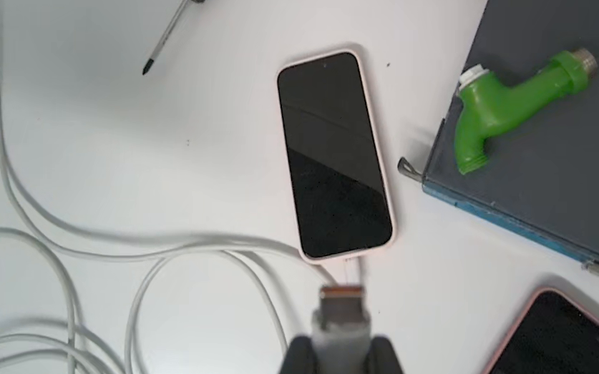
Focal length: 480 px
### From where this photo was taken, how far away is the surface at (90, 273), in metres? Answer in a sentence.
I'd estimate 0.430 meters.

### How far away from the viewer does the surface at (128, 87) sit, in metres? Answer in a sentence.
That's 0.442 meters.

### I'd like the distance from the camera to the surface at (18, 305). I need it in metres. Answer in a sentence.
The camera is 0.443 meters from the surface at (18, 305).

